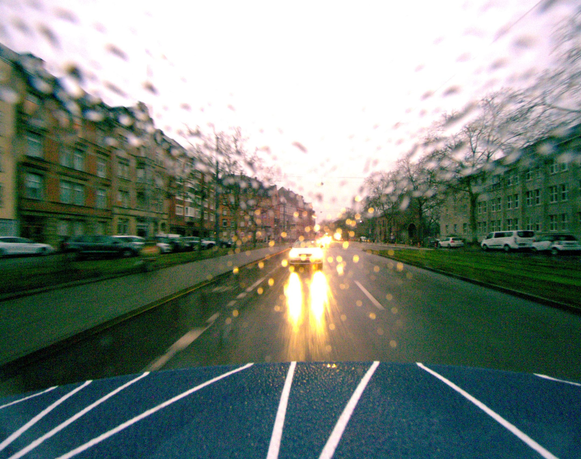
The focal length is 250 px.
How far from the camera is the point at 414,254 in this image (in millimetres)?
18678

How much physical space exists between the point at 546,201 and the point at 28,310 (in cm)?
4526

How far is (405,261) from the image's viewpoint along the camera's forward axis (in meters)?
13.3

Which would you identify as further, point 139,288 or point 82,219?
point 82,219

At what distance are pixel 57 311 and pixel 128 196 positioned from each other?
105ft

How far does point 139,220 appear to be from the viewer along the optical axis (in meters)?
33.7

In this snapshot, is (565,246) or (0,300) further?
(565,246)

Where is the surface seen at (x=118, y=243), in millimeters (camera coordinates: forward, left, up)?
(14146, 9842, -845)

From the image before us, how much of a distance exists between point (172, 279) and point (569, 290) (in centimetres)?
1171

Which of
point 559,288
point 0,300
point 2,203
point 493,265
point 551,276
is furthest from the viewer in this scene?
point 2,203

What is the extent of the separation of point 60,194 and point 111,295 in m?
24.7

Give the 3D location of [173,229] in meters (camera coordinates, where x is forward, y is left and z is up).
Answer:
(40.81, 19.20, -0.08)

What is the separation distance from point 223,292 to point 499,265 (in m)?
12.1

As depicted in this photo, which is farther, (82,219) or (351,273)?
(82,219)

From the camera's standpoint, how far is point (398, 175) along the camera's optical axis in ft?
150

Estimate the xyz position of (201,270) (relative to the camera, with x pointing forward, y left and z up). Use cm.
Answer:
(1103, 398, -189)

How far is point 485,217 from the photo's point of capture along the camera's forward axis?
41.4m

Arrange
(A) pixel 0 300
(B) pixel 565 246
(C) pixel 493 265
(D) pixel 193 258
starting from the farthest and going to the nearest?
(B) pixel 565 246 → (D) pixel 193 258 → (C) pixel 493 265 → (A) pixel 0 300

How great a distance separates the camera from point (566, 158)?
2815 cm

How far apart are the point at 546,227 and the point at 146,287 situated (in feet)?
140

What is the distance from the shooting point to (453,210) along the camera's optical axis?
167 ft

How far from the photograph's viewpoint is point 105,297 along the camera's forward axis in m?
6.26

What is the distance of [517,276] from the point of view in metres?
8.13
